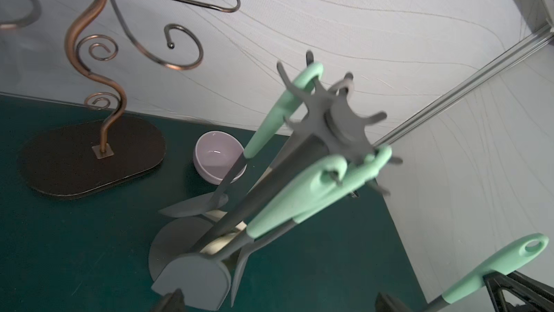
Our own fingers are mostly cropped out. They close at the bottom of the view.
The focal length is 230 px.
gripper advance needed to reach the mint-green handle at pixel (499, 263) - 12.8 cm.
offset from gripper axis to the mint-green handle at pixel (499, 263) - 24.6 cm to the right and 11.1 cm down.
